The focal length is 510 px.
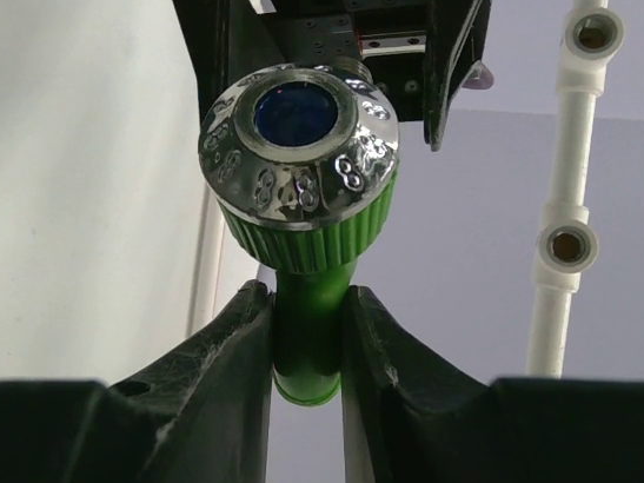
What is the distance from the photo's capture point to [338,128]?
9.3 centimetres

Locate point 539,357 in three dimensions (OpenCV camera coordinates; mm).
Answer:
(161, 86, 380)

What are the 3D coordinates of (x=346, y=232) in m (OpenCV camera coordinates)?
(0.005, -0.002, 0.096)

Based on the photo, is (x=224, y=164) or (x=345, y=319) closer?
(x=224, y=164)

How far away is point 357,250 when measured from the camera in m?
0.104

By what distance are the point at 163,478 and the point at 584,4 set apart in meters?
0.423

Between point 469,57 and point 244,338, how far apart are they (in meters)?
0.156

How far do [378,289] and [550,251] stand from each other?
506mm

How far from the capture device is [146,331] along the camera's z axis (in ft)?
1.805

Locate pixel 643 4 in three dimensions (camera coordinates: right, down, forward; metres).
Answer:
(0.429, -0.317, 0.664)

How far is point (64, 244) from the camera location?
405 millimetres

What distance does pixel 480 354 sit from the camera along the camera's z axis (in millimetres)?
786

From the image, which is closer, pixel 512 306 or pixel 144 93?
pixel 144 93

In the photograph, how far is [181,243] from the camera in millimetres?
593

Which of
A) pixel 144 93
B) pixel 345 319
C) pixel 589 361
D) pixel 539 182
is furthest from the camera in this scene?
pixel 539 182

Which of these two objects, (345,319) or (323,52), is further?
(323,52)

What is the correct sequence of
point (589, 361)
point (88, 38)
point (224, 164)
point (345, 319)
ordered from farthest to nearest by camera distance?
point (589, 361)
point (88, 38)
point (345, 319)
point (224, 164)

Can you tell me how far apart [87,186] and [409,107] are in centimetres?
28.2

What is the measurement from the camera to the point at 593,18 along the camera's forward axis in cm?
34.6

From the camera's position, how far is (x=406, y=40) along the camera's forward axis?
0.256 m

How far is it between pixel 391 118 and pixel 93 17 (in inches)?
15.32

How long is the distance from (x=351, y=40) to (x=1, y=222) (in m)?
0.268

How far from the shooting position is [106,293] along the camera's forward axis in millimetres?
471
